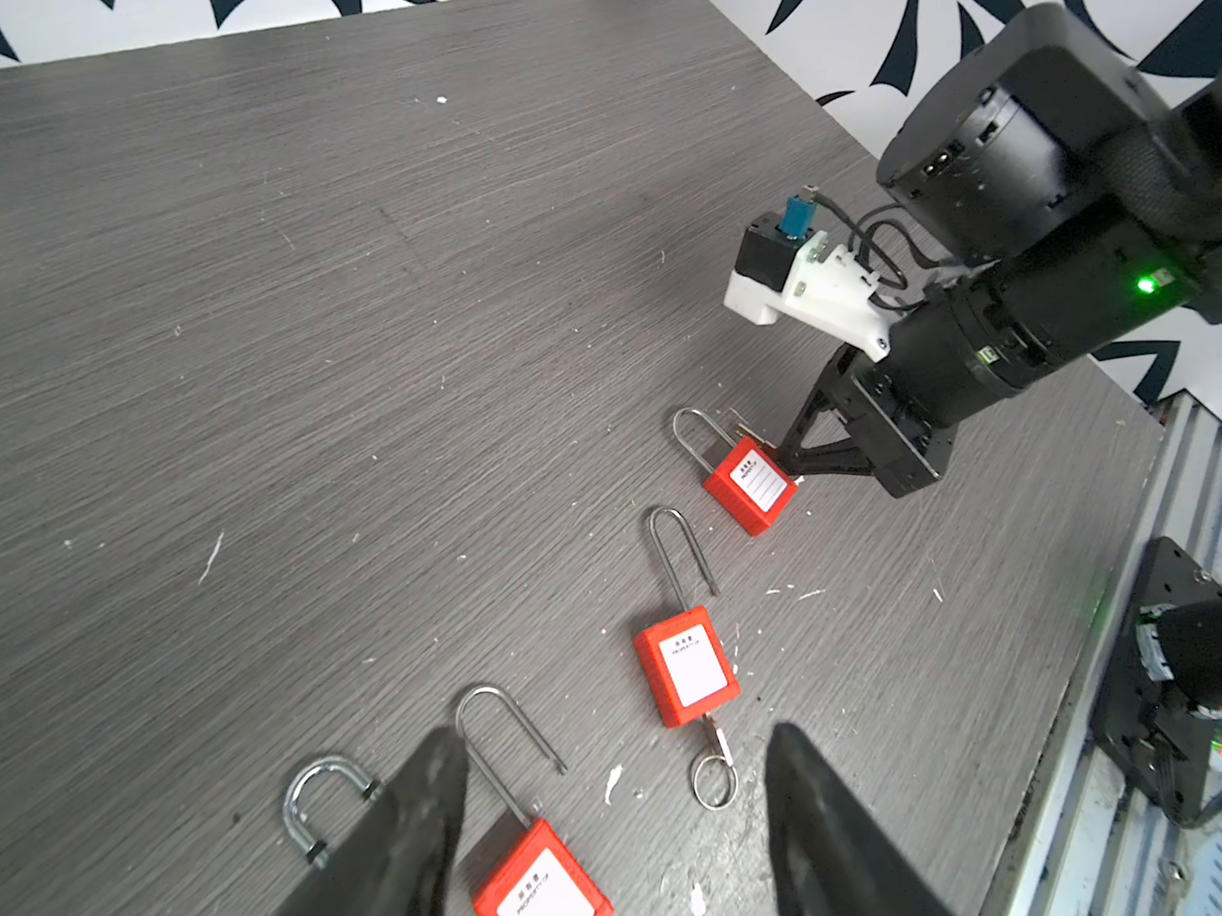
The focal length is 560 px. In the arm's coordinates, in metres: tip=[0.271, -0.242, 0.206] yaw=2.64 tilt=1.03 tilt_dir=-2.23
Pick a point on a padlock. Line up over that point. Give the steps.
Padlock: at (748, 485)
Spot straight below the gripper: (494, 789)
Error right in the image ≈ 0.138 m
Error up in the image ≈ 0.151 m
Image right, in the arm's axes = (cos(yaw), sin(yaw)) = (cos(2.64), sin(2.64)) = (-0.877, 0.481)
Image up, in the arm's axes = (-sin(yaw), cos(yaw)) = (-0.481, -0.877)
Move = error right × image right + error up × image up = 0.138 × (-0.877, 0.481) + 0.151 × (-0.481, -0.877) = (-0.194, -0.066) m
Goal = tip + move = (0.271, -0.242) + (-0.194, -0.066) = (0.077, -0.308) m
Length of the move = √((-0.194)² + (-0.066)²) = 0.205 m
Lined up before the move (within 0.02 m)? 0.205 ≥ 0.02, so no
